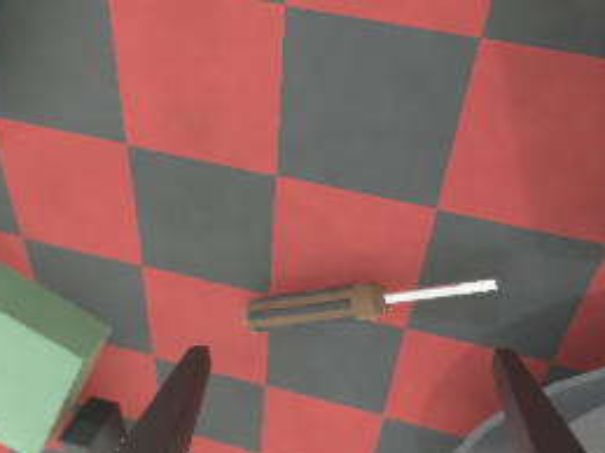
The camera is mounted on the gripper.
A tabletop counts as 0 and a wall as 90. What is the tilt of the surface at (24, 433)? 0 degrees
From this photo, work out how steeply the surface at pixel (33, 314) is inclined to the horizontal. 89 degrees
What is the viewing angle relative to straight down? 37 degrees
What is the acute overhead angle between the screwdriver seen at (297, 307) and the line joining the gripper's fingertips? 19 degrees
